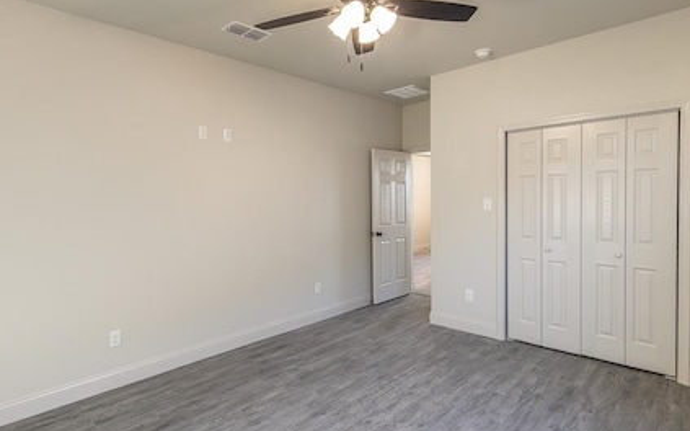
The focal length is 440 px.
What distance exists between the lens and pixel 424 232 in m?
10.9

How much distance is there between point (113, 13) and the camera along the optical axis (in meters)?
3.11

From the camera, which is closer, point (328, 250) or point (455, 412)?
point (455, 412)

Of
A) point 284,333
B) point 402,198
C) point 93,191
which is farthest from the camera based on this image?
point 402,198

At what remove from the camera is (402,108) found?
21.4 ft

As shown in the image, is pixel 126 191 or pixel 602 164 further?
pixel 602 164

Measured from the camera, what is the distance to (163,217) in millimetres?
3566

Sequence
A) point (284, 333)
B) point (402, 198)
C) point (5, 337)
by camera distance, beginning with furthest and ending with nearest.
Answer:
point (402, 198)
point (284, 333)
point (5, 337)

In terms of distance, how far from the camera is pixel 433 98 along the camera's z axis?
500 centimetres

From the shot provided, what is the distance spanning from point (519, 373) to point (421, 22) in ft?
9.41

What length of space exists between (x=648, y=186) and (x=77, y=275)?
445 centimetres

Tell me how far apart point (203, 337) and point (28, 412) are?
1448 mm

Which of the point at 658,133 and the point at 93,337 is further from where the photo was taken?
the point at 658,133

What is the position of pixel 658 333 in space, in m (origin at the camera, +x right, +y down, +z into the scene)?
(2.45, 0.96, 3.66)

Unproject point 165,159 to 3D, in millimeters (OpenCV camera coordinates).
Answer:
(-1528, -466, 3596)

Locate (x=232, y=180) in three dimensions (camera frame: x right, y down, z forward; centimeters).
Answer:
(-110, -32, 413)

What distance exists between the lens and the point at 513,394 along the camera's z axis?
3232 millimetres

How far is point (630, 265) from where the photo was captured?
380 cm

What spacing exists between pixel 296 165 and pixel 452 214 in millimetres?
1775

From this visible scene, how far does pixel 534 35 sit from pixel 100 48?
3455 mm

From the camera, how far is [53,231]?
289 cm

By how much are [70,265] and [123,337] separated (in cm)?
70

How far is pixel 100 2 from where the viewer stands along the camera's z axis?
2.93 metres
